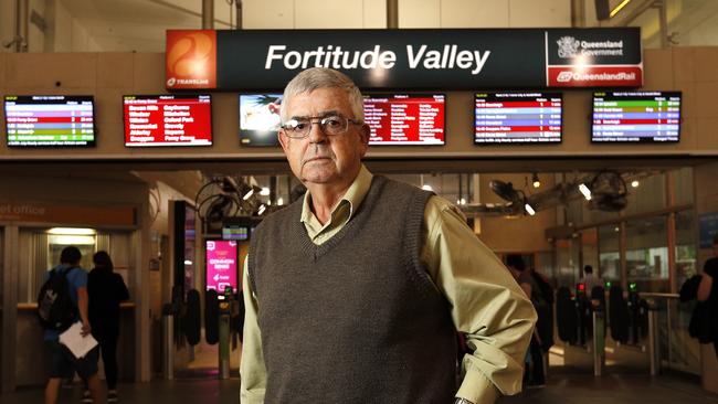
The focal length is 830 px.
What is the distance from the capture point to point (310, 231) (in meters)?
1.63

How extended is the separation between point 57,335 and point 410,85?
3.43 metres

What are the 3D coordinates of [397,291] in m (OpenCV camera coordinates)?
(0.07, 0.16, 1.47)

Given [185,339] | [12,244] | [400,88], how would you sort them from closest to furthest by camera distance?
[400,88] → [12,244] → [185,339]

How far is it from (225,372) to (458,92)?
452 centimetres

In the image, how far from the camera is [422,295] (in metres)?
1.49

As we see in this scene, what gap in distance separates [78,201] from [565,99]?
5088mm

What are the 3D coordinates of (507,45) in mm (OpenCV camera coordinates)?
(1237, -1301, 6949)

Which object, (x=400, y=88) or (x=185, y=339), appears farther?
(x=185, y=339)

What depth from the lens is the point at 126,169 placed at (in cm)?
780

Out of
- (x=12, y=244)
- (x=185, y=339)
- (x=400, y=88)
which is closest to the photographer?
(x=400, y=88)

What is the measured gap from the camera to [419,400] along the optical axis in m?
1.48

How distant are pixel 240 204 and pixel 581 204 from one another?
7.43 meters

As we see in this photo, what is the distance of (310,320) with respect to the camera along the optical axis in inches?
59.6

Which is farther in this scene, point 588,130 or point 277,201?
point 277,201

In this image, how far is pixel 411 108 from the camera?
689 centimetres

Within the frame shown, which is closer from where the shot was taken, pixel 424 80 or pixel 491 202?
pixel 424 80

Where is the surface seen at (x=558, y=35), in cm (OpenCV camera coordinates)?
(167, -139, 698)

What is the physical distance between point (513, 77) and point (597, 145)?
2.97 feet

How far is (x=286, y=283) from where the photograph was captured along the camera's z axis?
1563 mm

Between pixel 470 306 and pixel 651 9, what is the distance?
359 inches

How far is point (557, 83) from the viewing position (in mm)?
6941

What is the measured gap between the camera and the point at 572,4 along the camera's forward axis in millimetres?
8602
